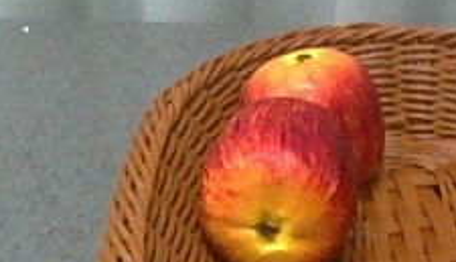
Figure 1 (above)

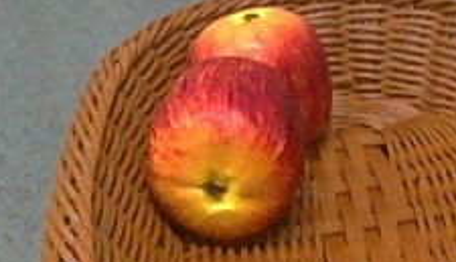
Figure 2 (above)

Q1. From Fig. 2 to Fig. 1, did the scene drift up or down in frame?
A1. Down.

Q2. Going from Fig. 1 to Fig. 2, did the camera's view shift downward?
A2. Yes.

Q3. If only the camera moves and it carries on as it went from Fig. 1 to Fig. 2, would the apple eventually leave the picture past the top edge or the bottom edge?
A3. The top edge.

